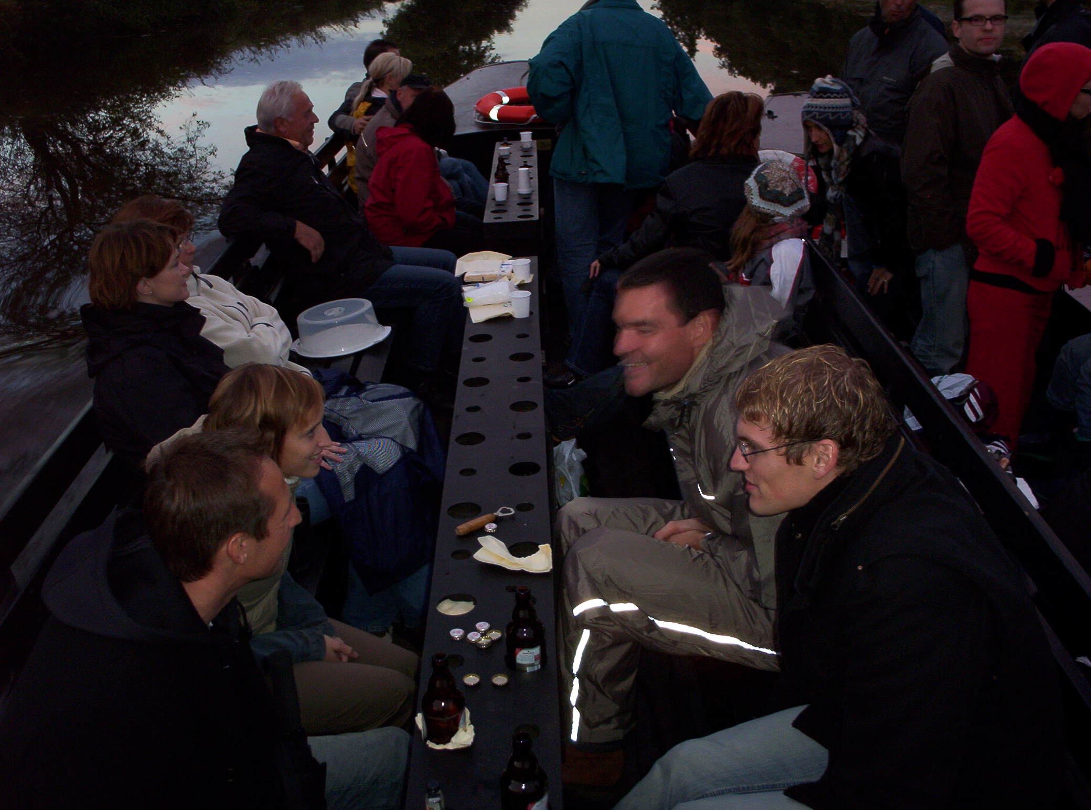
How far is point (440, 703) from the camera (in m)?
1.826
